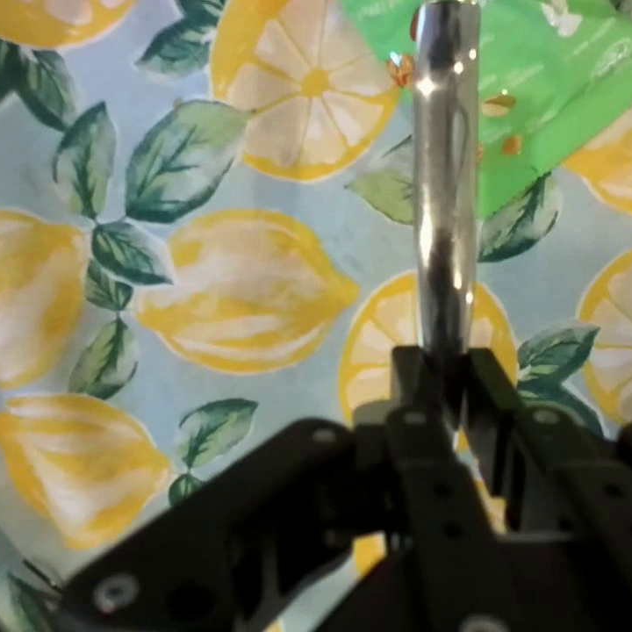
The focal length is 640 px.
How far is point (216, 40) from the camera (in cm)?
24.1
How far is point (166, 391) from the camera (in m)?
0.27
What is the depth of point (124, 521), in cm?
27.4
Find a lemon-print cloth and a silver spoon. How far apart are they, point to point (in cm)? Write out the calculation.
Lemon-print cloth: pixel (241, 289), depth ≈ 25.8 cm
Silver spoon: pixel (445, 179), depth ≈ 16.4 cm
Gap in the image plane ≈ 6.9 cm
Depth gap = 25.8 - 16.4 = 9.4 cm
Straight-line distance = sqrt(gap in the image plane^2 + depth gap^2) = sqrt(6.9^2 + 9.4^2) = 11.7 cm
